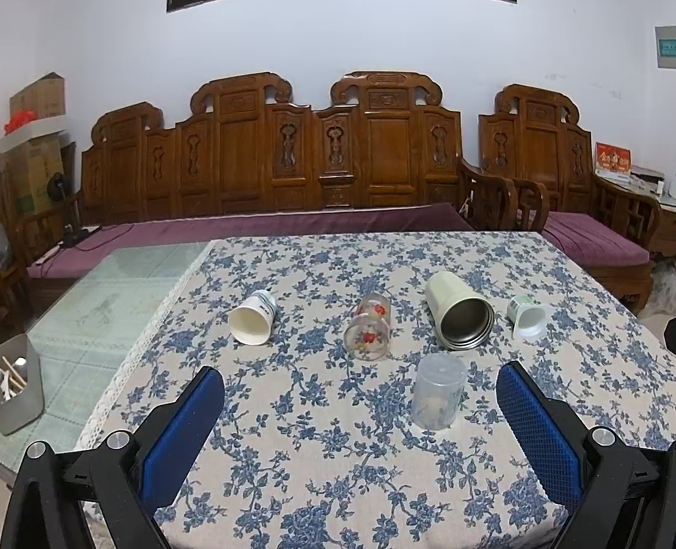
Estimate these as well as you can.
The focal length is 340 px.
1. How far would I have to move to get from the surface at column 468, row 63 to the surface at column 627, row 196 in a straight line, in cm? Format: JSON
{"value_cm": 102.1}
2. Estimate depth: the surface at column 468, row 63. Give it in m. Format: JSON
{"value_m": 1.338}
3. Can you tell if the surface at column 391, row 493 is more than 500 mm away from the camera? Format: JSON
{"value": false}
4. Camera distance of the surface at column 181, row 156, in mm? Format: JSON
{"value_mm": 1512}
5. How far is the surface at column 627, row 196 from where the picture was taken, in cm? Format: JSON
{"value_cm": 113.9}
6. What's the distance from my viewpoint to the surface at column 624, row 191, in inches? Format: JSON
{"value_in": 45.4}
